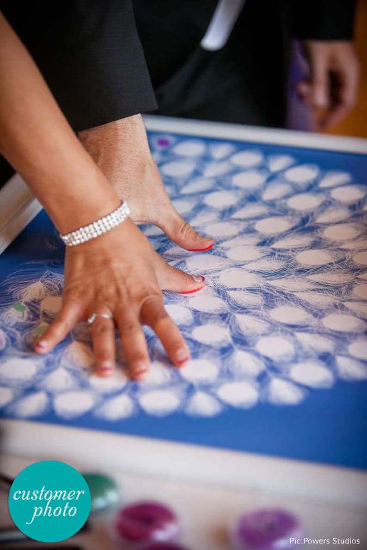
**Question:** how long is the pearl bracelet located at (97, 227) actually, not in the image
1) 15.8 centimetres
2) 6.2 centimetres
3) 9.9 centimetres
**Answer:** 2) 6.2 centimetres

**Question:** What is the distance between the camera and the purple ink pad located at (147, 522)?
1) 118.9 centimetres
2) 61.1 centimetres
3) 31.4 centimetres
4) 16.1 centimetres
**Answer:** 2) 61.1 centimetres

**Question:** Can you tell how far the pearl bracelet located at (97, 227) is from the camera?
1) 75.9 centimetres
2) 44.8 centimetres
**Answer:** 1) 75.9 centimetres

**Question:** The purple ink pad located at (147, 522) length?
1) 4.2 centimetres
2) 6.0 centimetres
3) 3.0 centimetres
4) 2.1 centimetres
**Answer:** 1) 4.2 centimetres

